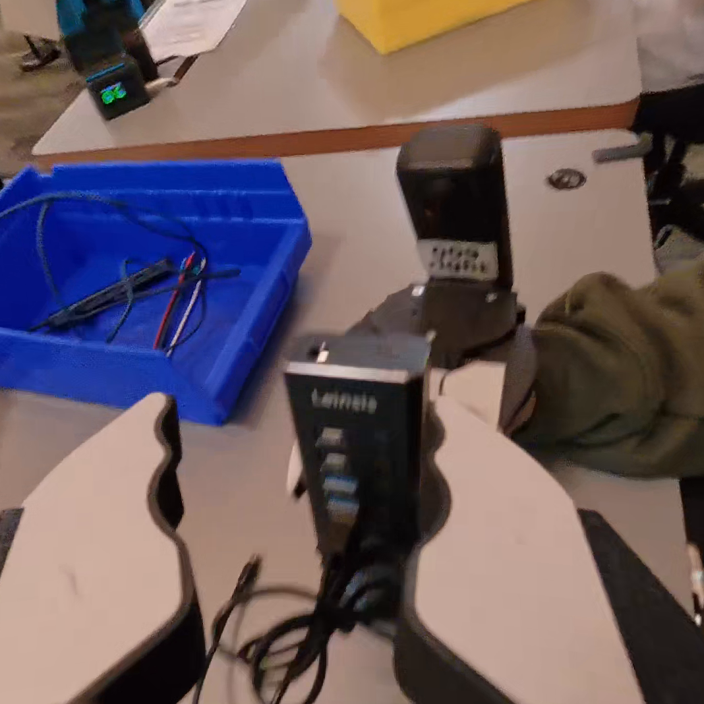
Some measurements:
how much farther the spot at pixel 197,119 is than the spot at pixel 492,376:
487 millimetres.
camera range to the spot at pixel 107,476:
90 millimetres.
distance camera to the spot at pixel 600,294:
329 millimetres.
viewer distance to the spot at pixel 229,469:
386 millimetres.
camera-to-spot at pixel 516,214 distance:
529 millimetres.
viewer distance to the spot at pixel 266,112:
718 millimetres.
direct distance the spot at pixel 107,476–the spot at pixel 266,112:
705 millimetres.
